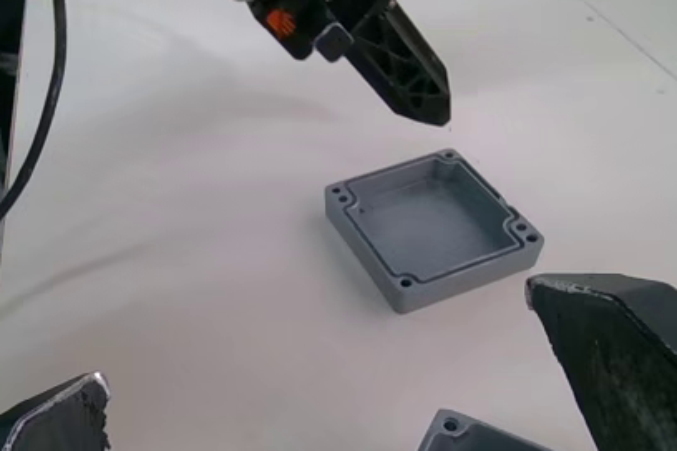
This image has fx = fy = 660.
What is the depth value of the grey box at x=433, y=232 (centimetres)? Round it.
Approx. 30 centimetres.

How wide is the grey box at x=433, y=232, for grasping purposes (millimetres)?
Approx. 71 millimetres.

